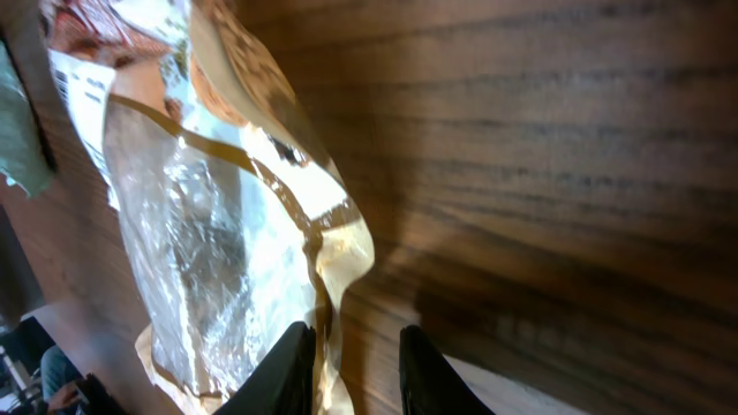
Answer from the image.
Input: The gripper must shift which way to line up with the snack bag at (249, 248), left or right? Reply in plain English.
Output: Left for the snack bag at (249, 248).
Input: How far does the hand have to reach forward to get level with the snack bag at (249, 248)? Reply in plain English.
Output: Still 6 mm.
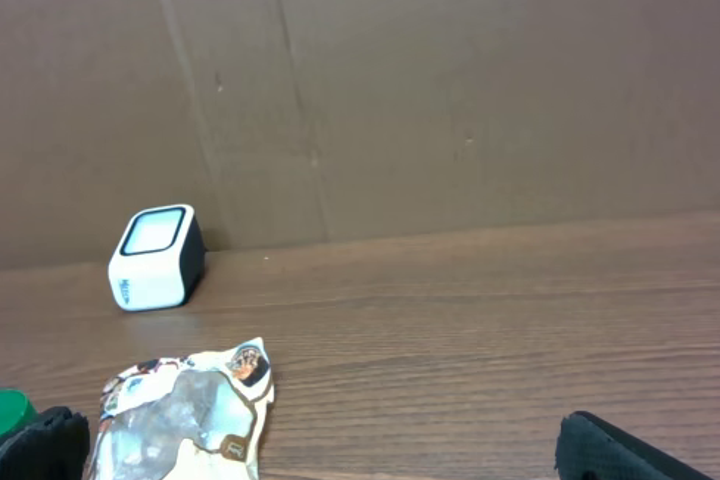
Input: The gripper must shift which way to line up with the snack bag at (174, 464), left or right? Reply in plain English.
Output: Left for the snack bag.
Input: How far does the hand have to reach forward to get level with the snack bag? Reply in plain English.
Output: Still 146 mm.
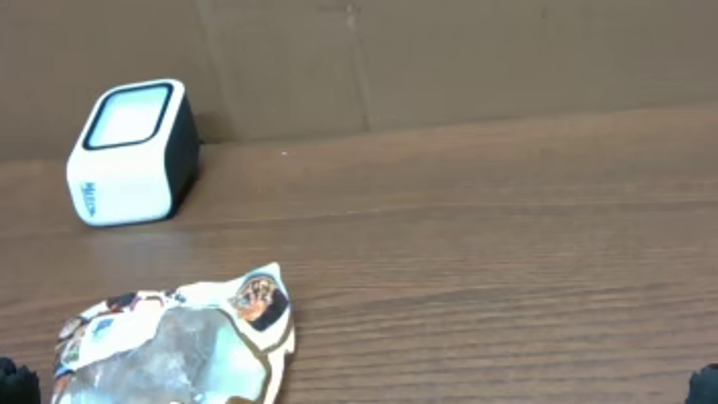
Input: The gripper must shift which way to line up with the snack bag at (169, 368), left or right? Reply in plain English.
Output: Left for the snack bag.
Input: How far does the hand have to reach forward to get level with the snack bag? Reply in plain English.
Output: Still 195 mm.
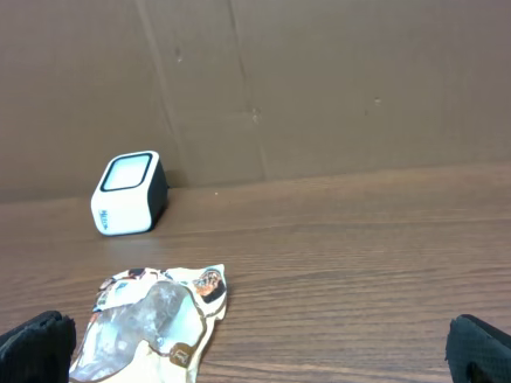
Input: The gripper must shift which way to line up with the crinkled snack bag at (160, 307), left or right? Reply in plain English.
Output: Left for the crinkled snack bag.
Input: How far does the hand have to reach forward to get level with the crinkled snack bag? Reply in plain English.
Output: Still 206 mm.
